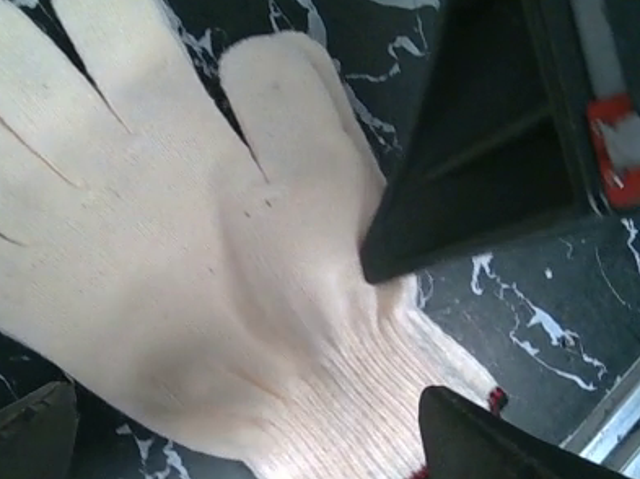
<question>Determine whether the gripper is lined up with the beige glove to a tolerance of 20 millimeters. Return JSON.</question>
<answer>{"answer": false}</answer>
